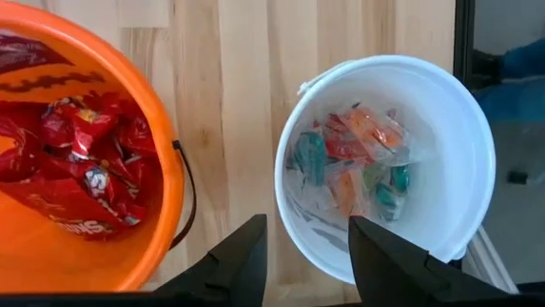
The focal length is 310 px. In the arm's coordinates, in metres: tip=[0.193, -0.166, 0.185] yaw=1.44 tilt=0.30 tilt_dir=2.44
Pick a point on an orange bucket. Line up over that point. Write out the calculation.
Orange bucket: at (34, 257)
Where the gripper would land: (278, 193)
Offset right in the picture ≈ -0.162 m
Offset up in the picture ≈ -0.048 m
Picture right, in the arm's axes = (cos(yaw), sin(yaw)) = (cos(1.44), sin(1.44)) = (0.130, 0.991)
Picture up, in the arm's axes = (-sin(yaw), cos(yaw)) = (-0.991, 0.130)
Move = offset right × picture right + offset up × picture up = -0.162 × (0.130, 0.991) + (-0.048) × (-0.991, 0.130) = (0.027, -0.167) m
Target = tip + move = (0.193, -0.166) + (0.027, -0.167) = (0.220, -0.333) m
Distance to move = √(0.027² + (-0.167)²) = 0.169 m
Lined up to begin with (within 0.02 m)? 0.169 ≥ 0.02, so no
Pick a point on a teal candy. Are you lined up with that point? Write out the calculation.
Teal candy: at (311, 152)
Where the gripper would land: (278, 193)
Offset right in the picture ≈ 0.037 m
Offset up in the picture ≈ 0.023 m
Picture right, in the arm's axes = (cos(yaw), sin(yaw)) = (cos(1.44), sin(1.44)) = (0.130, 0.991)
Picture up, in the arm's axes = (-sin(yaw), cos(yaw)) = (-0.991, 0.130)
Move = offset right × picture right + offset up × picture up = 0.037 × (0.130, 0.991) + 0.023 × (-0.991, 0.130) = (-0.018, 0.040) m
Target = tip + move = (0.193, -0.166) + (-0.018, 0.040) = (0.175, -0.126) m
Distance to move = √((-0.018)² + 0.040²) = 0.044 m
Lined up (within 0.02 m)? 0.044 ≥ 0.02, so no
